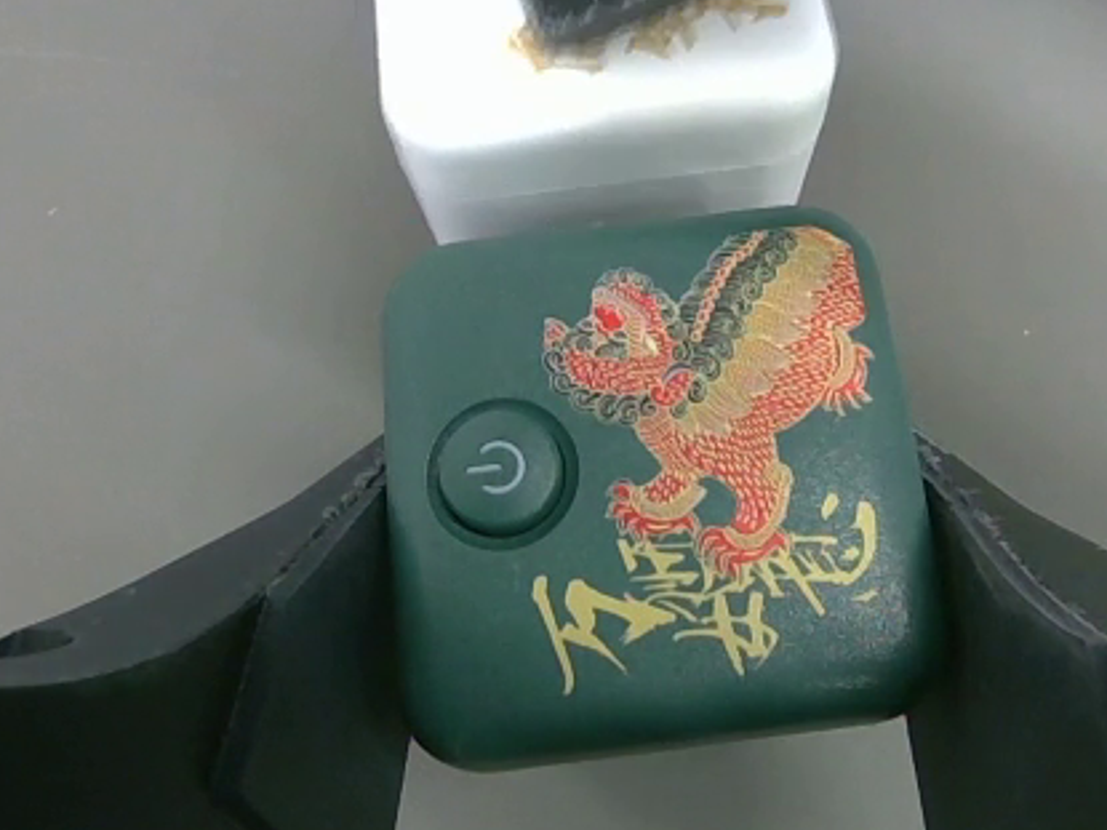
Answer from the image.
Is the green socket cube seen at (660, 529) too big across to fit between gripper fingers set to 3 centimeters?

yes

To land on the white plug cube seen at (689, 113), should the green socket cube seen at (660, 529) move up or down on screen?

up

